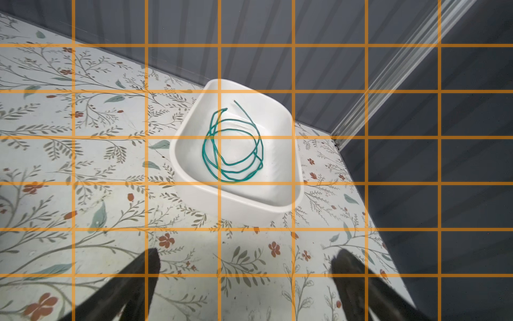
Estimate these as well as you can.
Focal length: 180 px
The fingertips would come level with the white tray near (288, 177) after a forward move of 15.5cm.
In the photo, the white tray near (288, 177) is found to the right of the gripper.
